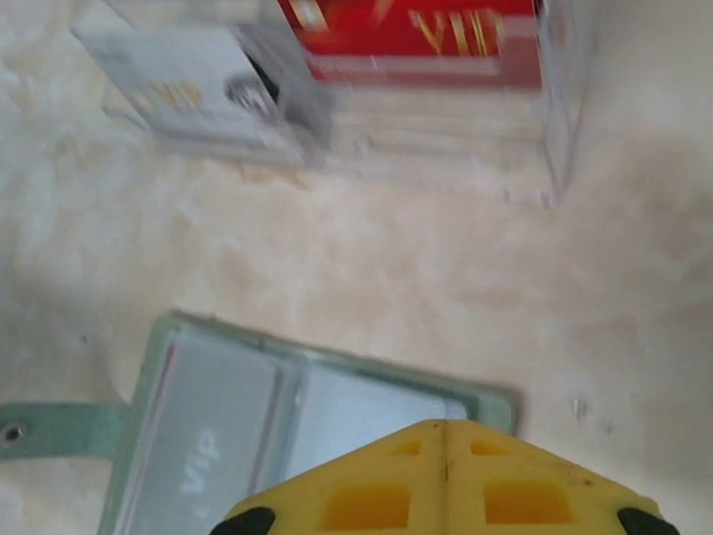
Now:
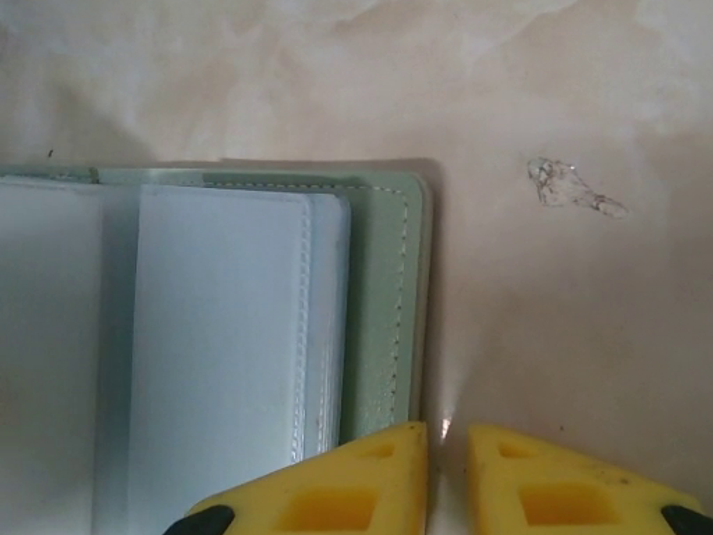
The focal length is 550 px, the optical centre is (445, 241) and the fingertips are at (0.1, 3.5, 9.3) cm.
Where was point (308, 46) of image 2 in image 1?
[441, 302]
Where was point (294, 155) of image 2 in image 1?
[423, 365]
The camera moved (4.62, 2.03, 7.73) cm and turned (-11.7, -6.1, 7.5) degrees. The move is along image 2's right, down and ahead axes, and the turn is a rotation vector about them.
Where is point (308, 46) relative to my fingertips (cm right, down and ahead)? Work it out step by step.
Same point in image 1: (441, 302)
Lens distortion: small
Corrected for the turn = (441, 302) rotated by (11.7, 6.1, -7.5) degrees = (500, 186)
Shift in x = 500 - 308 = 192 px
Pixels from centre = 500 - 445 = 55 px
Depth = (focal length × move right - pixels from centre × move ahead) / shift = (550 × 4.62 - 55 × 7.73) / 192 = (2541 - 425.15) / 192 = 2115.85 / 192 = 11.0 cm
Right of the camera = (x - centre x) × depth / focal length = (308 - 445) × 11.0 / 550 = -2.7 cm
Down from the camera = (y - centre y) × depth / focal length = (46 - 241) × 11.0 / 550 = -3.9 cm
From the fingertips = (right, down, depth) - fingertips = (-2.7, -3.9, 11.0) - (0.1, 3.5, 9.3) = (-2.8, -7.4, 1.7) cm
Between the fingers? no
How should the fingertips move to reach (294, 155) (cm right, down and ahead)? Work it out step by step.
Same point in image 1: (423, 365)
Lens distortion: small
Corrected for the turn = (423, 365) rotated by (11.7, 6.1, -7.5) degrees = (490, 249)
Shift in x = 490 - 294 = 196 px
Pixels from centre = 490 - 445 = 45 px
Depth = (focal length × move right - pixels from centre × move ahead) / shift = (550 × 4.62 - 45 × 7.73) / 196 = (2541 - 347.85) / 196 = 2193.15 / 196 = 11.2 cm
Right of the camera = (x - centre x) × depth / focal length = (294 - 445) × 11.2 / 550 = -3.1 cm
Down from the camera = (y - centre y) × depth / focal length = (155 - 241) × 11.2 / 550 = -1.8 cm
From the fingertips = (right, down, depth) - fingertips = (-3.1, -1.8, 11.2) - (0.1, 3.5, 9.3) = (-3.2, -5.3, 1.9) cm
Between the fingers? no
